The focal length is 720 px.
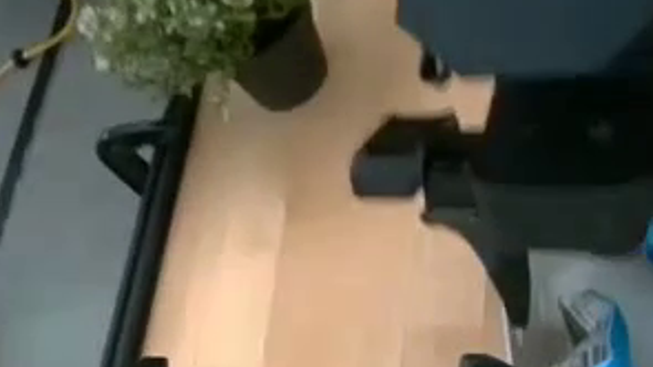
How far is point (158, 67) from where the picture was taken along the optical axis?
0.479 metres

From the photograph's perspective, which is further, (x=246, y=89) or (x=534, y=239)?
(x=246, y=89)

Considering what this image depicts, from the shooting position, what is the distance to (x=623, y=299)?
40.5 centimetres

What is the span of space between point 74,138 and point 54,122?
139mm

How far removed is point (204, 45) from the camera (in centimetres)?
46.7

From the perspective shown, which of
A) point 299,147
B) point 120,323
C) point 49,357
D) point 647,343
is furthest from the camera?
point 49,357

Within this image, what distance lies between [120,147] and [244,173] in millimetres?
117

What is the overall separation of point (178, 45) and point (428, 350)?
249 mm

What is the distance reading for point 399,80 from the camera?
561mm

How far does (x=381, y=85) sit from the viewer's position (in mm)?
565

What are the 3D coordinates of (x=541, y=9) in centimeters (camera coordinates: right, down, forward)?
(5.0, -4.1, 18.6)

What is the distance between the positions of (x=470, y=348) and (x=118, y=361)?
24.7 cm

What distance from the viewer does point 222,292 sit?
51.4 cm

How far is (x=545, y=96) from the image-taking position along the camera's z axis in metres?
0.251

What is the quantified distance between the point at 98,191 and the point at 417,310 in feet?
5.416

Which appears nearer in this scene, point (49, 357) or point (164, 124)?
point (164, 124)

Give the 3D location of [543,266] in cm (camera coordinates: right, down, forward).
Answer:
(12.2, 4.9, 42.7)

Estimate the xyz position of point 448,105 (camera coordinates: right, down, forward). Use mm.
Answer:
(83, -54, 531)

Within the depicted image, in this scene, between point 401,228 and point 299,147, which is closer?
point 401,228

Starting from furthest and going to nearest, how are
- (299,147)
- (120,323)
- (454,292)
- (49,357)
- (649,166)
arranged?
(49,357) > (299,147) > (120,323) > (454,292) > (649,166)

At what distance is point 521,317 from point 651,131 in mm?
145

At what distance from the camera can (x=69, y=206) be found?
6.435ft

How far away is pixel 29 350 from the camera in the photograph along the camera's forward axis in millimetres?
1721
